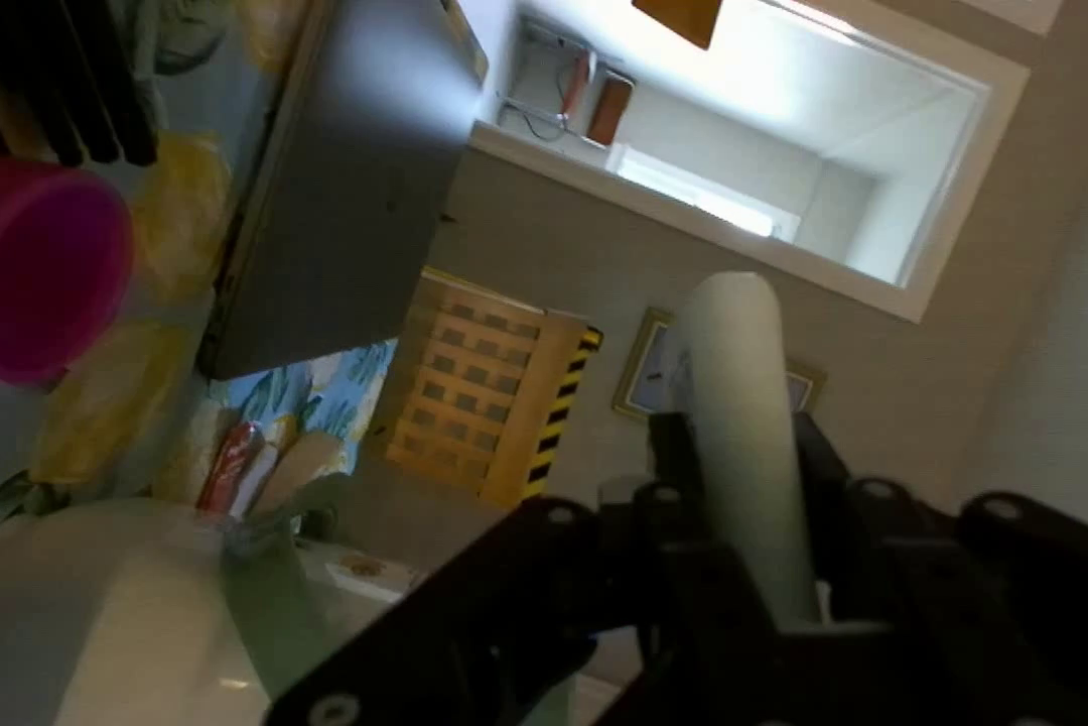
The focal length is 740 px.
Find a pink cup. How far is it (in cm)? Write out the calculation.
Position in the image: (43, 253)
Edge pixels: (42, 163), (42, 379)
Size in the image = 379 - 163 = 216 px
True size ≈ 6.1 cm
Depth = focal length × true size / size in the image = 740 × 6.1 / 216 = 20.9 cm
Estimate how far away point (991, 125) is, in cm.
272.0
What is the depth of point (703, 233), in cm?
275.5
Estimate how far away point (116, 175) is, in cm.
25.3
